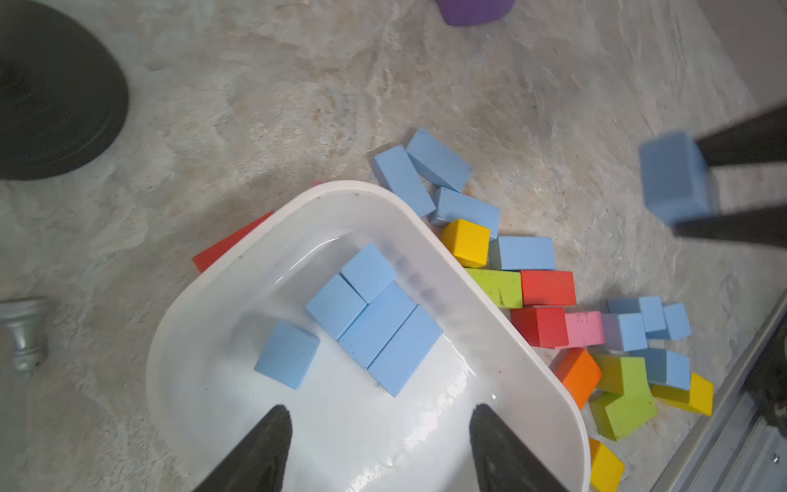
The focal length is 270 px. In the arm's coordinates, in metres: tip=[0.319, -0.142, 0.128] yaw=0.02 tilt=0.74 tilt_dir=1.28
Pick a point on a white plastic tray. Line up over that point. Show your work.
White plastic tray: pixel (349, 190)
Where the gripper would land: (342, 368)
Offset right in the picture ≈ -0.008 m, ignoring height (the point only appears right of the landing spot because of the viewpoint)
Offset up in the picture ≈ 0.099 m
Picture right, in the arm's axes = (cos(yaw), sin(yaw)) = (cos(0.02), sin(0.02)) = (1.000, 0.020)
Picture up, in the arm's axes = (-sin(yaw), cos(yaw)) = (-0.020, 1.000)
Move = offset right * picture right + offset up * picture up = -0.008 * (1.000, 0.020) + 0.099 * (-0.020, 1.000) = (-0.010, 0.099) m
Target = tip + move = (0.319, -0.142) + (-0.010, 0.099) = (0.309, -0.043) m
Length of the move = sqrt((-0.010)^2 + 0.099^2) = 0.100 m
Lined up to begin with (within 0.02 m)? 0.100 >= 0.02, so no
